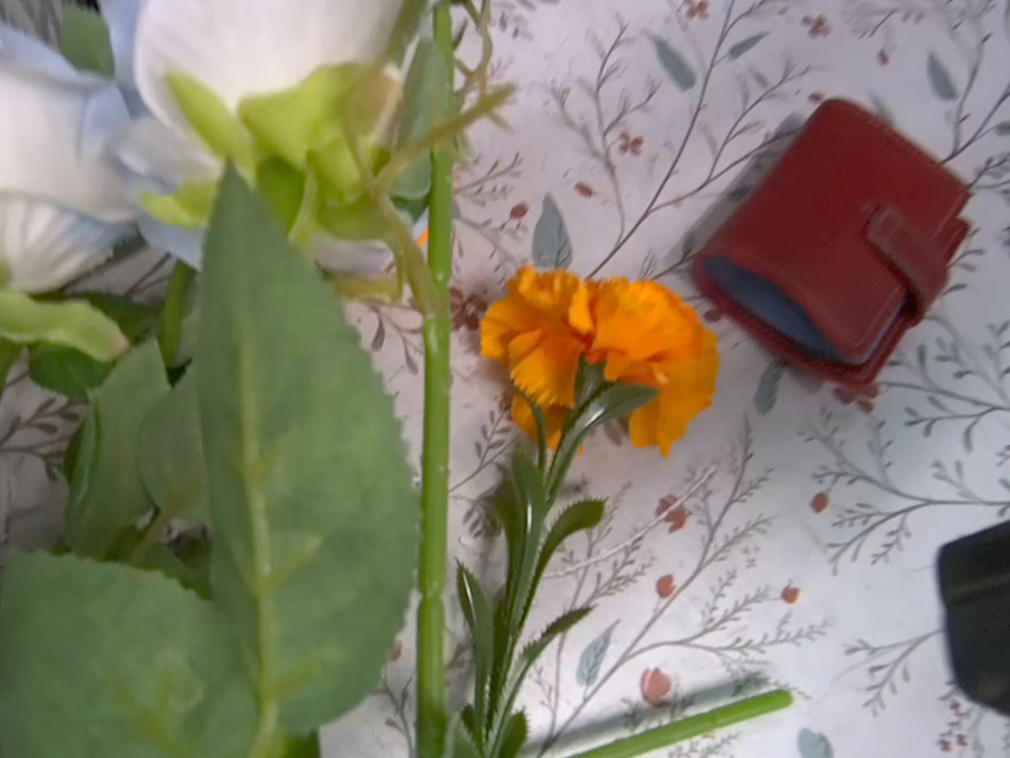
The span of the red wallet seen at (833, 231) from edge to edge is 7.8 centimeters.
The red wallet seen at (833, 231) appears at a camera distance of 21.9 centimeters.
